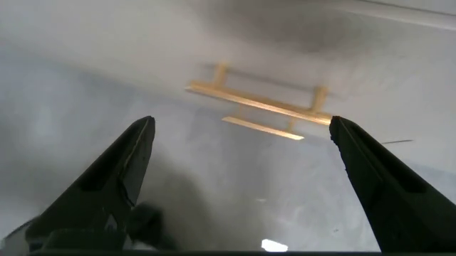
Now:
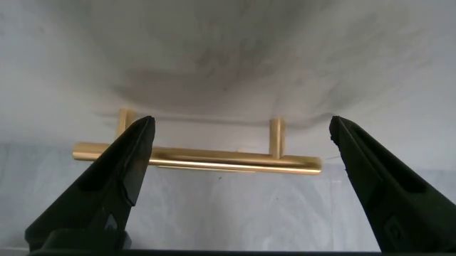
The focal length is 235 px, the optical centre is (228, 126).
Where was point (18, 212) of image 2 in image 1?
[116, 135]
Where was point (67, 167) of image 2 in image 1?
[152, 109]
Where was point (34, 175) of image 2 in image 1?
[129, 110]
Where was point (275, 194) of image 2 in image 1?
[316, 171]
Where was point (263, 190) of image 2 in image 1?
[307, 165]
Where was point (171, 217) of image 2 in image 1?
[222, 167]
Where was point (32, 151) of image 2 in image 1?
[130, 92]
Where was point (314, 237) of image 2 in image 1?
[344, 219]
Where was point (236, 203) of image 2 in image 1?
[279, 170]
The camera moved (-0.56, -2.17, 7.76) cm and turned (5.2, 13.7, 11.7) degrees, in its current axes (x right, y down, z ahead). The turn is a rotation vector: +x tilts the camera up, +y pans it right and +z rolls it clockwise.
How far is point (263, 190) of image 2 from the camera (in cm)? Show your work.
In image 1: (307, 165)
Lens distortion: small
Corrected for the turn = (307, 165) rotated by (-5.2, -13.7, -11.7) degrees = (257, 174)
Disparity in y = 174 - 190 = -16 px
Pixels from centre = 174 - 126 = 48 px
Depth = (focal length · move down - pixels from centre · move ahead) / disparity = (235 · (-2.17) - 48 · 7.76) / (-16) = (-509.95 - 372.48) / (-16) = -882.43 / (-16) = 55.2 cm
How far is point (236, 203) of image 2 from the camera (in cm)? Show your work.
In image 1: (279, 170)
Lens distortion: small
Corrected for the turn = (279, 170) rotated by (-5.2, -13.7, -11.7) degrees = (233, 185)
Disparity in y = 185 - 203 = -18 px
Pixels from centre = 185 - 126 = 59 px
Depth = (focal length · move down - pixels from centre · move ahead) / disparity = (235 · (-2.17) - 59 · 7.76) / (-18) = (-509.95 - 457.84) / (-18) = -967.79 / (-18) = 53.8 cm
